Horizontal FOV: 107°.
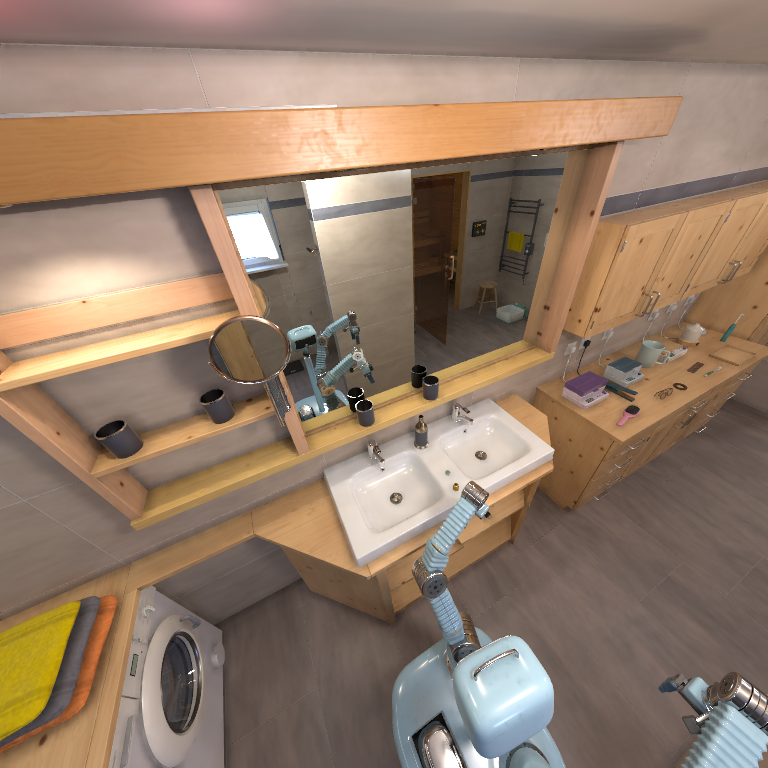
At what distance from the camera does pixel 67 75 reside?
537 millimetres

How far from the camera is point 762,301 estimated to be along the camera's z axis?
6.681 feet

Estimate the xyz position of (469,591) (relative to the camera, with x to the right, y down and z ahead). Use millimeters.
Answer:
(529, 1283, 1755)

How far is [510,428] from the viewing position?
5.068ft

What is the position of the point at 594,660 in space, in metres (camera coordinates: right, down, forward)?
(1.094, 1.438, 1.476)

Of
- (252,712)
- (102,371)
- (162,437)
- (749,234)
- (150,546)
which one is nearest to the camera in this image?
(102,371)

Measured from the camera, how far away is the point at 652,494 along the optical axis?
213.8 centimetres

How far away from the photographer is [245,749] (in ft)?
4.395

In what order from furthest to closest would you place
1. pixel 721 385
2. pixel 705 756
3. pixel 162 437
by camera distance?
pixel 721 385 > pixel 162 437 > pixel 705 756

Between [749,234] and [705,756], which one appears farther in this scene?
[749,234]

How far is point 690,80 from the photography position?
1.171 meters

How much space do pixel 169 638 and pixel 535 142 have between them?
2185 mm

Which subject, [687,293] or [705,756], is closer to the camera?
[705,756]

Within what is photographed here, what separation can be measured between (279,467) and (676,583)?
2403 millimetres

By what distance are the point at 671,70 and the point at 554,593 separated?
100.79 inches

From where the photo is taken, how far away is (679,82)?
3.780 feet

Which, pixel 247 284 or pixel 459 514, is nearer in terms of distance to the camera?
pixel 247 284

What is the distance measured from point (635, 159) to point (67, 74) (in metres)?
1.911

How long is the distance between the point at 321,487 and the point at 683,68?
233.5 cm

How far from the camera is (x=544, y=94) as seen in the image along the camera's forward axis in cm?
94.2

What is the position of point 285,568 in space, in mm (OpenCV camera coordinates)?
(-606, 1135, 1747)

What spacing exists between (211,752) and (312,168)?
7.369ft

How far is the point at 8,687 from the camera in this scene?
32.34 inches
